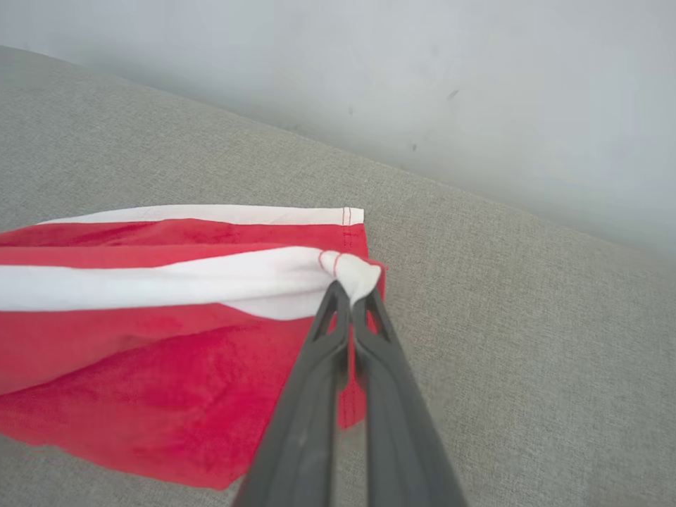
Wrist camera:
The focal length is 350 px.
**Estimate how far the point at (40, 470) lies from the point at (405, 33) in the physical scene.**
16.9 inches

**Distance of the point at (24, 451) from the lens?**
8.0 inches

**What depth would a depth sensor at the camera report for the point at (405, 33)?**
12.9 inches

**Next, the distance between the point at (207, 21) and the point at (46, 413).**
16.8 inches

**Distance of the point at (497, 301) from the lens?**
9.7 inches

